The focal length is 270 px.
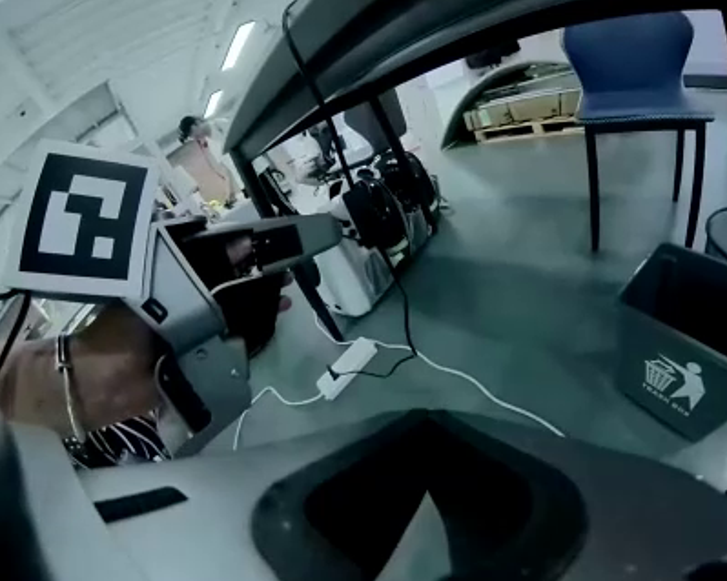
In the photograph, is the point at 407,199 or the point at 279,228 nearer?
the point at 279,228

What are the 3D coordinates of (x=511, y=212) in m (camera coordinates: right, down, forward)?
(0.651, -0.355, 1.090)

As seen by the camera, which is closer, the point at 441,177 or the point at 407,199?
the point at 407,199

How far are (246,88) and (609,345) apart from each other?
0.837 m

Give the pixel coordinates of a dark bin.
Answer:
(711, 330)

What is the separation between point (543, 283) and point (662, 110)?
0.603 meters

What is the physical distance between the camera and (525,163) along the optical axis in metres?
1.380

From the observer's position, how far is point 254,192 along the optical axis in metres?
0.735

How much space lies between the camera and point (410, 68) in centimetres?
61.1

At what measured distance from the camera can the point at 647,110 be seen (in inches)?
15.02

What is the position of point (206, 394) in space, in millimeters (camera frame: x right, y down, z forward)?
(-89, 57, 148)

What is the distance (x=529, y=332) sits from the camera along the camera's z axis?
0.648 m

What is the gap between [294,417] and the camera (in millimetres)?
898

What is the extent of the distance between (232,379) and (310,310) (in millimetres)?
1239

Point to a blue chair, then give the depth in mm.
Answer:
(634,66), 446 mm

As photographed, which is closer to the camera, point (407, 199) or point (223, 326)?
point (223, 326)

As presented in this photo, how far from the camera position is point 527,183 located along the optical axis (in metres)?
1.203

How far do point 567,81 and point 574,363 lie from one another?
198.0 centimetres

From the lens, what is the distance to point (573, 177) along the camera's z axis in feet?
3.398
